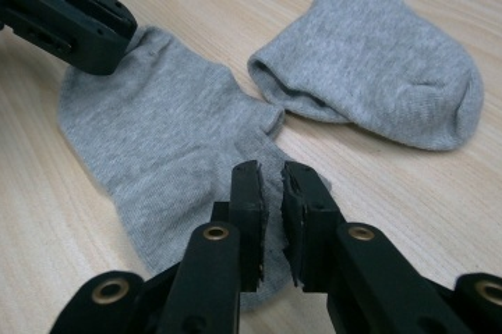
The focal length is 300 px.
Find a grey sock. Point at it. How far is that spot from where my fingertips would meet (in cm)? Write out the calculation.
Where the fingertips would meet: pixel (268, 184), depth ≈ 11.2 cm
Grey sock: pixel (361, 66), depth ≈ 13.7 cm
Forward = object depth − fingertip depth = 13.7 − 11.2 = 2.5 cm
Right of the fingertips ≈ 4.4 cm
Down from the fingertips ≈ -5.2 cm
Distance = √(forward² + right² + down²) = √(2.5² + 4.4² + (-5.2)²) = 7.3 cm
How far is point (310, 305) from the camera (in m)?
0.104
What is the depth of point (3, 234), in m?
0.123
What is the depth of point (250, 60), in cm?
13.4
